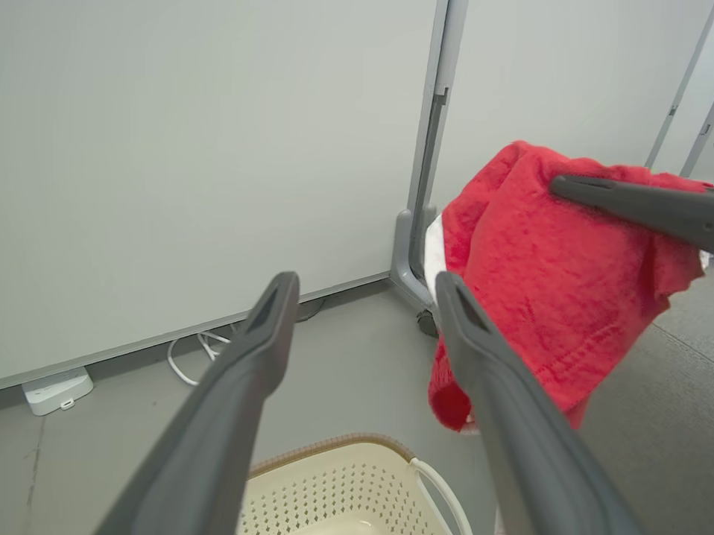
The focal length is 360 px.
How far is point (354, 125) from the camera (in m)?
0.666
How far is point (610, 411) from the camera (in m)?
0.410
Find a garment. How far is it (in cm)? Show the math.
Location: (573, 274)
Edges: (478, 173), (654, 317)
Size in pixels = √((654 - 478)² + (317 - 173)²) = 227 px
Actual size ≈ 11.2 cm
Distance from the camera = focal length × actual size / size in pixels = 360 × 11.2 / 227 = 17.8 cm
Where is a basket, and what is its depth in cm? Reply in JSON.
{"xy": [337, 489], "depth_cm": 46.5}
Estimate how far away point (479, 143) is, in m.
0.863
